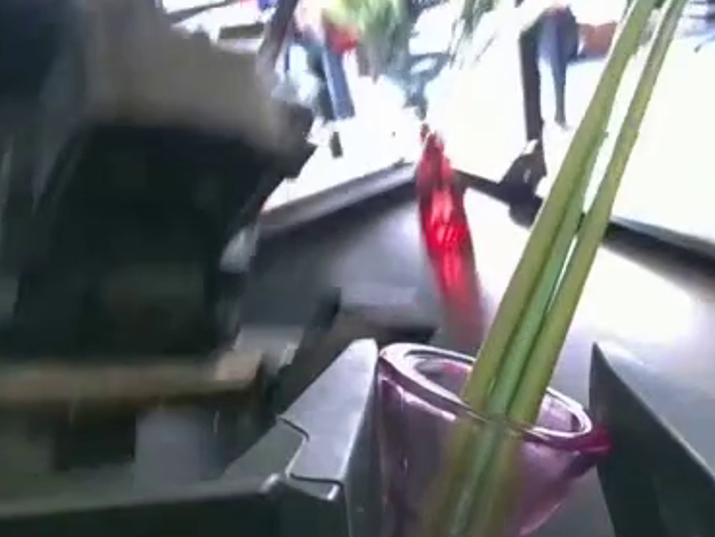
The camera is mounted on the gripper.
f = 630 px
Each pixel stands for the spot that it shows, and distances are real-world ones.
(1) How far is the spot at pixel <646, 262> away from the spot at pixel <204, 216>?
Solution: Roughly 48.1 centimetres.
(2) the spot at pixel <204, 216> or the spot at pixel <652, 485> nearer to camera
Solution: The spot at pixel <652, 485>, by the look of it.
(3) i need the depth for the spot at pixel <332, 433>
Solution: Approximately 7.3 centimetres.
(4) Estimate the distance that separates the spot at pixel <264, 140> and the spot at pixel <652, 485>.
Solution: About 11.2 centimetres apart.
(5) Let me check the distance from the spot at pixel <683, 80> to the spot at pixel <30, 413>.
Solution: Estimated: 431.7 centimetres.
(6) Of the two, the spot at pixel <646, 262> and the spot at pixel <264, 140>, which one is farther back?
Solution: the spot at pixel <646, 262>
